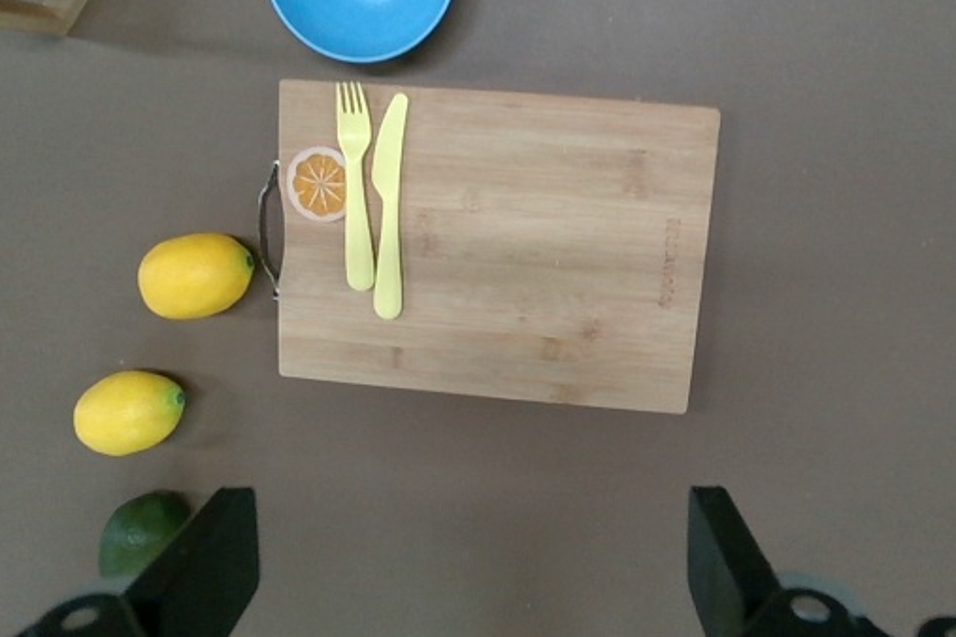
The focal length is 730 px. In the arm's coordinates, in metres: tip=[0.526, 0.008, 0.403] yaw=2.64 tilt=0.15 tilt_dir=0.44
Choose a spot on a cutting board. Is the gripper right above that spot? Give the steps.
Cutting board: at (555, 210)
Where the gripper would land: (552, 200)
Gap right in the picture ≈ 0.002 m
Gap up in the picture ≈ -0.008 m
Picture right, in the arm's axes = (cos(yaw), sin(yaw)) = (cos(2.64), sin(2.64)) = (-0.877, 0.481)
Picture up, in the arm's axes = (-sin(yaw), cos(yaw)) = (-0.481, -0.877)
Move = gap right × picture right + gap up × picture up = 0.002 × (-0.877, 0.481) + (-0.008) × (-0.481, -0.877) = (0.002, 0.008) m
New position = tip + move = (0.526, 0.008) + (0.002, 0.008) = (0.528, 0.016) m
Length of the move = √(0.002² + 0.008²) = 0.008 m
Lined up (within 0.02 m)? 0.008 < 0.02, so yes
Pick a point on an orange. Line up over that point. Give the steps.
Orange: at (315, 172)
Where the gripper would land: (552, 200)
Gap right in the picture ≈ -0.178 m
Gap up in the picture ≈ 0.023 m
Picture right, in the arm's axes = (cos(yaw), sin(yaw)) = (cos(2.64), sin(2.64)) = (-0.877, 0.481)
Picture up, in the arm's axes = (-sin(yaw), cos(yaw)) = (-0.481, -0.877)
Move = gap right × picture right + gap up × picture up = -0.178 × (-0.877, 0.481) + 0.023 × (-0.481, -0.877) = (0.145, -0.106) m
New position = tip + move = (0.526, 0.008) + (0.145, -0.106) = (0.671, -0.098) m
Length of the move = √(0.145² + (-0.106)²) = 0.180 m
Lined up to begin with (within 0.02 m)? 0.180 ≥ 0.02, so no
